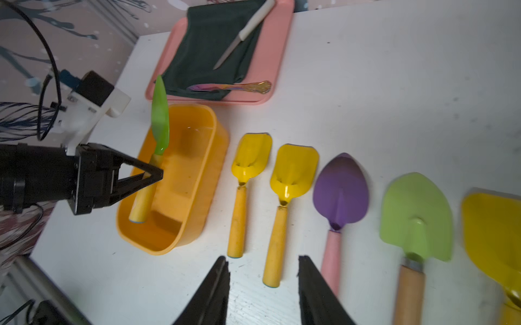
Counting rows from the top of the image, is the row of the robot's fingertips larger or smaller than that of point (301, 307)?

Smaller

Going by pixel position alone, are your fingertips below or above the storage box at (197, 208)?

Below

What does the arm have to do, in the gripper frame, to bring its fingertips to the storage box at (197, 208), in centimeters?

left 10.3, down 10.6, forward 16.6

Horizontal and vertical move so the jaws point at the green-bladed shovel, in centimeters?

left 15.6, up 1.7

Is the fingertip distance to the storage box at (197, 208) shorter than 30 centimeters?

Yes

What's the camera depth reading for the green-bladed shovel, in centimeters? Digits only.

27.9

